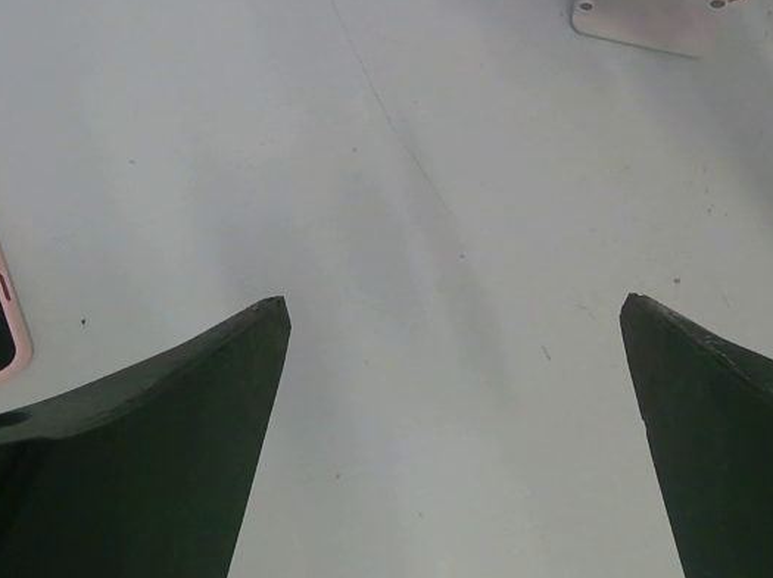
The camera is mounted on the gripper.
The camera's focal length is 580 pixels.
Prompt: If we only count the gripper's forward direction, how far is the phone seen at (6, 331) from the fingertips?
A. 98 millimeters B. 380 millimeters C. 748 millimeters D. 193 millimeters
Response: A.

Prompt: Which way is the phone seen at (6, 331) from the gripper, left or right?
A. right B. left
Response: B.

